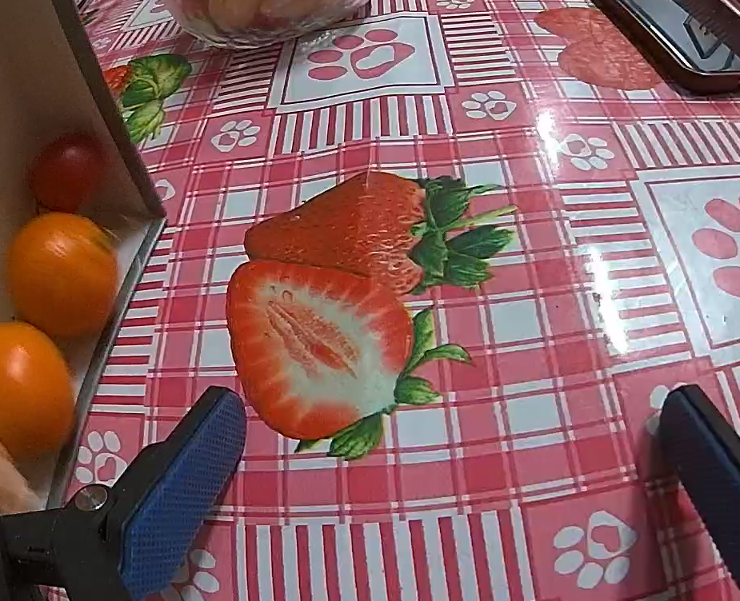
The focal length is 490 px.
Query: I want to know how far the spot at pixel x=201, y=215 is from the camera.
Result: 15.7 cm
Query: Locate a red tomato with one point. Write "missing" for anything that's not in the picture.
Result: x=68, y=172
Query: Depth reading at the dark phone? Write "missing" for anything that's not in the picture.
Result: 17.6 cm
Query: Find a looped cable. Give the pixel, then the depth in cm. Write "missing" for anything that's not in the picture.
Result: missing
